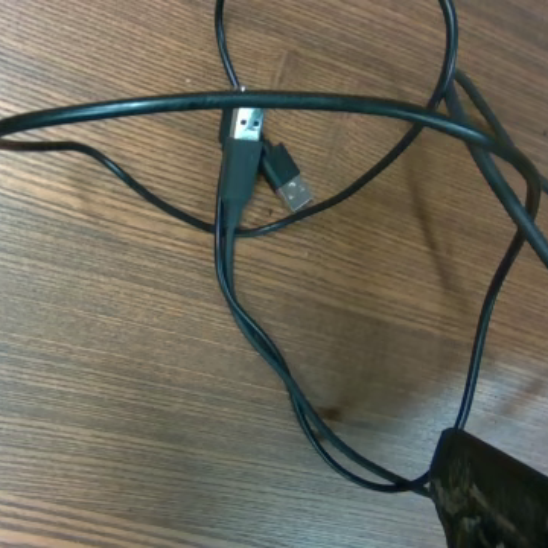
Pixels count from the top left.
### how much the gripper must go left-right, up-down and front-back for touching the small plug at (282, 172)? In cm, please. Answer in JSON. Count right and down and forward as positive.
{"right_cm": 3.4, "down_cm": -1.8, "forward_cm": 14.0}

